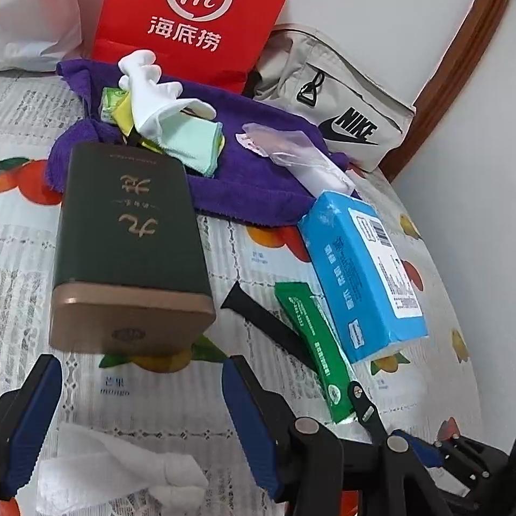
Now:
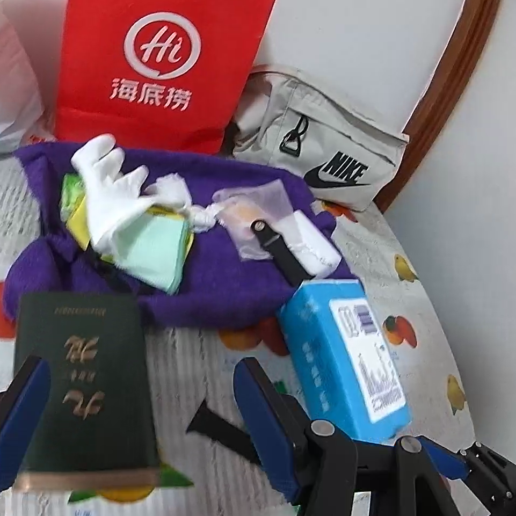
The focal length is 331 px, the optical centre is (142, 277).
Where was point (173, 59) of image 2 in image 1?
[207, 5]
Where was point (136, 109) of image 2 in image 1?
[170, 46]
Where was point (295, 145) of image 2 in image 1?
[311, 96]
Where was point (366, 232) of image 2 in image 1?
[374, 189]
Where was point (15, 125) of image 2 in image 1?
[58, 46]
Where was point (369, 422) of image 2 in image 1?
[394, 317]
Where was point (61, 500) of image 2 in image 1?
[91, 363]
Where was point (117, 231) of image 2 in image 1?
[161, 117]
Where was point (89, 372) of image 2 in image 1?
[142, 203]
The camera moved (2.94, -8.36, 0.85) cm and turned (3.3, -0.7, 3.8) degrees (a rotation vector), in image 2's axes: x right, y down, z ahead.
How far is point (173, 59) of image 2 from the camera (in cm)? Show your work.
Same point in image 1: (207, 5)
Lens distortion: too large to triangulate
Estimated depth ≈ 31.9 cm
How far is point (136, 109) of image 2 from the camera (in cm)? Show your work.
Same point in image 1: (170, 46)
Lens distortion: too large to triangulate
Estimated depth ≈ 37.2 cm
